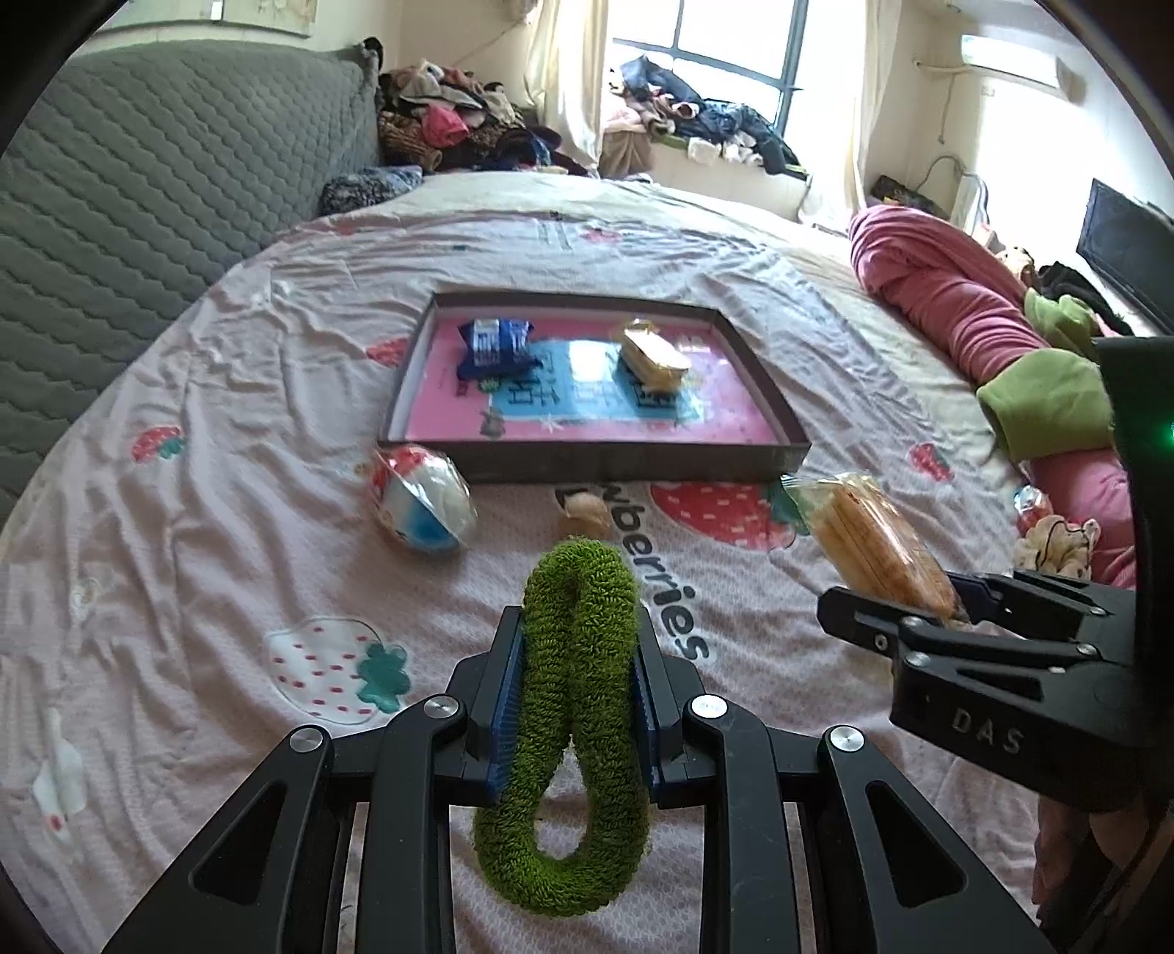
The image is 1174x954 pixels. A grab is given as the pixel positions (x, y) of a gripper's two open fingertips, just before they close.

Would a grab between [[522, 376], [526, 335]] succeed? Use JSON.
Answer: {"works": true}

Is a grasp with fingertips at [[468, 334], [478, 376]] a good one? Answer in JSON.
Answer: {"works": true}

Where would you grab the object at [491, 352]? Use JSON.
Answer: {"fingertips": [[458, 354], [542, 351]]}

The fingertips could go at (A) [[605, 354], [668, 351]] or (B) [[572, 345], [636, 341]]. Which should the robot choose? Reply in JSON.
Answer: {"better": "A", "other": "finger_hits_object"}

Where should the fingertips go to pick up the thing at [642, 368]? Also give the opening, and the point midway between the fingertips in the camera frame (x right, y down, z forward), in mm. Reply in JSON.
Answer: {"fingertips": [[611, 371], [693, 374]], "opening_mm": 77, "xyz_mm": [65, -114, 381]}

